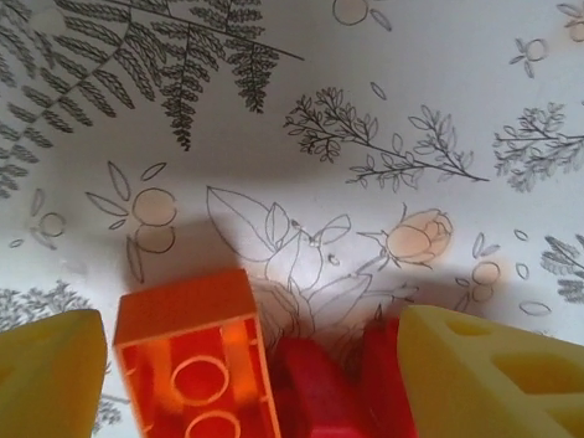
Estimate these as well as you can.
> Does nudging the red brick near [321, 393] on its right side, as the camera sees it, move it farther or closer, relative to the orange brick near [197, 367]?
closer
> Supposing the image were spun a quarter turn twice, would the orange brick near [197, 367] lie to the right or left of the red brick near [321, 393]?
right
